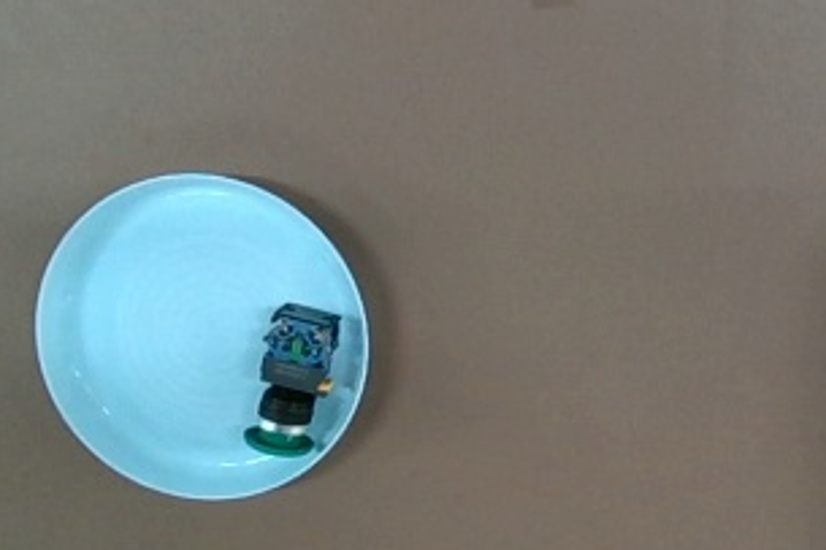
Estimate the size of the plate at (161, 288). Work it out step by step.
Real span ≈ 18.2 cm
Opposite edges: (36, 337), (366, 337)
Apparent span = 366 − 36 = 330 px
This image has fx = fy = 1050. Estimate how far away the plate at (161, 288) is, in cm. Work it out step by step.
Depth = focal length × real span / apparent span = 1050 × 18.2 / 330 = 57.9 cm
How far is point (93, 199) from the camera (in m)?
0.579
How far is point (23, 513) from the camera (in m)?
0.610
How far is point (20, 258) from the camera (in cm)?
58.5
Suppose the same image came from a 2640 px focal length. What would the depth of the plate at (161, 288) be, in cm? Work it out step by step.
Depth = focal length × real span / apparent span = 2640 × 18.2 / 330 = 145.6 cm
